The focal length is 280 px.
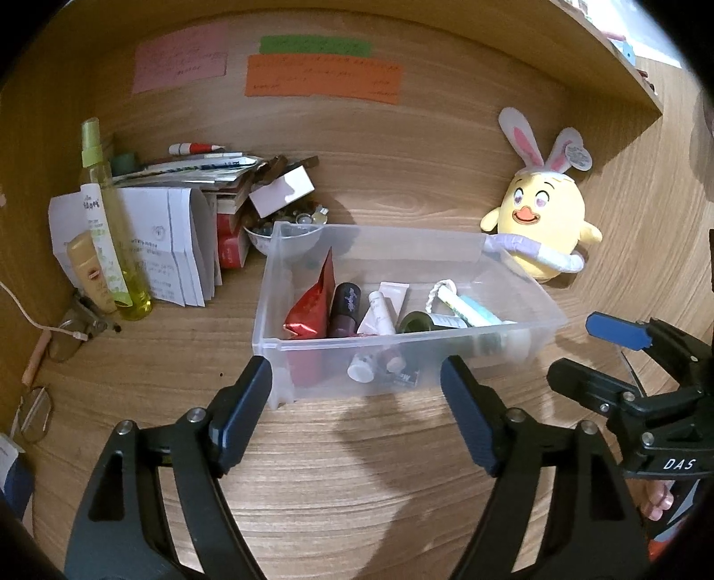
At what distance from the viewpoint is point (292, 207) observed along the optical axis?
0.34 meters

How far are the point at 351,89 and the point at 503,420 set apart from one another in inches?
15.12

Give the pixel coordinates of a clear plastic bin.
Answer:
[383, 235]

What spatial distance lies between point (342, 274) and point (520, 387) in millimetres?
231

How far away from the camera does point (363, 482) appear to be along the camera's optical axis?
0.499 ft

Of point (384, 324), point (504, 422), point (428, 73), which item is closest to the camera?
point (504, 422)

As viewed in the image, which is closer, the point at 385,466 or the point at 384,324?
the point at 385,466

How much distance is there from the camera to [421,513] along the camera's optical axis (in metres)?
0.13

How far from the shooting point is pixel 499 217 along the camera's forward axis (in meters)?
0.40

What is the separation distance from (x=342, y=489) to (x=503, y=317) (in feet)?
0.83

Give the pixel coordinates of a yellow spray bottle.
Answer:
(112,233)

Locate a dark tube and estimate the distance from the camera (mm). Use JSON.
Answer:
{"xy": [345, 304], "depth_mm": 251}

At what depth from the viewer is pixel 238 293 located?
293 millimetres

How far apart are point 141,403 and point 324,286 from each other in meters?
0.20

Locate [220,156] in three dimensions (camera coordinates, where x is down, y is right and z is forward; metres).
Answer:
(-0.160, -0.165, 0.274)

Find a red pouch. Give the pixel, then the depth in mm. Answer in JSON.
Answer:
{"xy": [312, 304], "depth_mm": 205}

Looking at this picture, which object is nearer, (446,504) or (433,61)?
(446,504)

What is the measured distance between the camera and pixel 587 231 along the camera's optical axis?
0.28 m

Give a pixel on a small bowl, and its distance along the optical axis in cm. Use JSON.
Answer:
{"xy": [290, 228], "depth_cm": 27.1}

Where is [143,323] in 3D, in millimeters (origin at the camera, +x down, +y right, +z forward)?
(38, -234, 233)

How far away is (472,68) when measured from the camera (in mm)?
283

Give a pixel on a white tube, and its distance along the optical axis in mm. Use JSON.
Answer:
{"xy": [378, 313], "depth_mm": 246}

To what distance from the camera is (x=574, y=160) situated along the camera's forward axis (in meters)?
0.30
